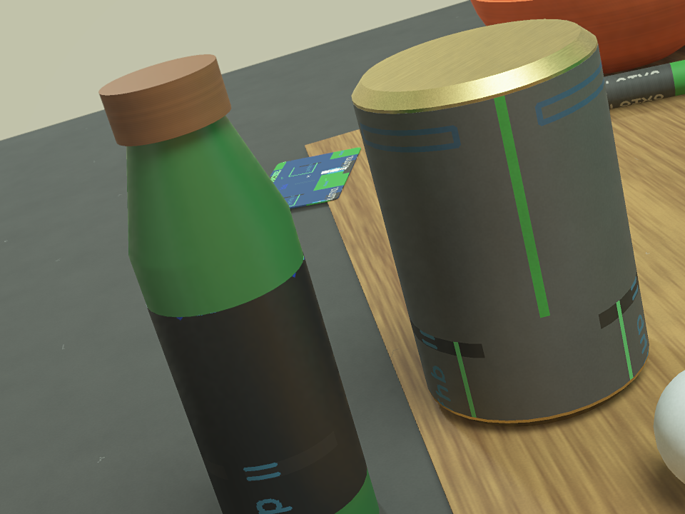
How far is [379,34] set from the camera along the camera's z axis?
3.164ft

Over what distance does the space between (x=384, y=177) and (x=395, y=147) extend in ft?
0.05

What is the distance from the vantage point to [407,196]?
1.004 feet

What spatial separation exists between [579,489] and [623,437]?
1.03 inches

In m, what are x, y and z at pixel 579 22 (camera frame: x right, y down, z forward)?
(0.135, -0.133, 0.604)

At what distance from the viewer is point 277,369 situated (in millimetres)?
270

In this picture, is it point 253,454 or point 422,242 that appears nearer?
point 253,454

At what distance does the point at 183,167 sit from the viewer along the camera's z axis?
0.26 m

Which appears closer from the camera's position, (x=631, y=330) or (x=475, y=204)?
(x=475, y=204)

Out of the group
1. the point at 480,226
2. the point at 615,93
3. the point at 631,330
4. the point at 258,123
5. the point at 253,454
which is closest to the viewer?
the point at 253,454

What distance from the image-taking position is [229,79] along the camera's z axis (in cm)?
95.4

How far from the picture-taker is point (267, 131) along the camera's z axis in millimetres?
748

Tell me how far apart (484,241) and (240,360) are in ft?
0.26

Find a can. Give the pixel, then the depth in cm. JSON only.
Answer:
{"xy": [507, 219], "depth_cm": 29.6}

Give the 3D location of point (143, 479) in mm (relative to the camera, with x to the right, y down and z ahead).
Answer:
(-68, 76, 361)

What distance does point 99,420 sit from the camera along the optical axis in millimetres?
410

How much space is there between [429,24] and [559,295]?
67.8cm

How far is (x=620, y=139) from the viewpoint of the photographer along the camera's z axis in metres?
0.54
